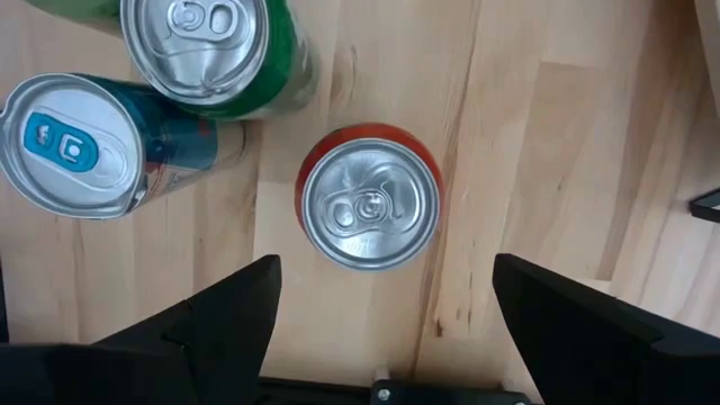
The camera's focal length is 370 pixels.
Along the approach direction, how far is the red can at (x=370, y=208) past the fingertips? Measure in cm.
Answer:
The red can at (x=370, y=208) is 3.6 cm ahead.
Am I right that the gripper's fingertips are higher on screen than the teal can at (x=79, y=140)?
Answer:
No.
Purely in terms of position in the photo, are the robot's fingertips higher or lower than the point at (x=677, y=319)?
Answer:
In the photo, the robot's fingertips appear higher than the point at (x=677, y=319).
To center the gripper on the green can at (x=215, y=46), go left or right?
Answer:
I'd say left.
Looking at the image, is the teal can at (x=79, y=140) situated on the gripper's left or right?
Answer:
Left!
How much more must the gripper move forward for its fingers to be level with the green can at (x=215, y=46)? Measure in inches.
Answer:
The green can at (x=215, y=46) is 1.5 in ahead.
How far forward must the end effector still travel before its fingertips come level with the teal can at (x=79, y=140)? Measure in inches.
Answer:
About 1.2 in along the axis.
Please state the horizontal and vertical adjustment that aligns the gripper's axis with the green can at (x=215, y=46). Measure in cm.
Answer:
You'd move 6.0 cm left and 6.3 cm up.
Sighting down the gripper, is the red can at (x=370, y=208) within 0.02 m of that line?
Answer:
Yes
